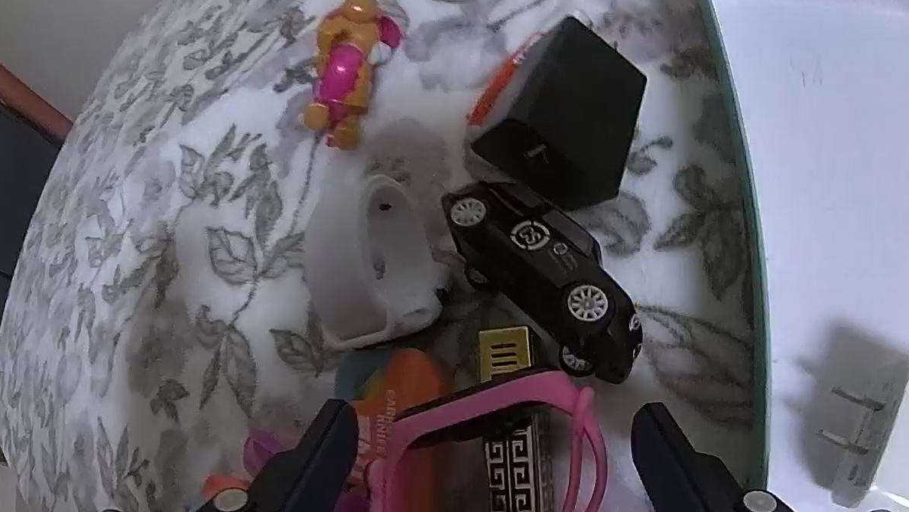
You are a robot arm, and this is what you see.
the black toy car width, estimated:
1.1 inches
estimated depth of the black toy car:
4.9 inches
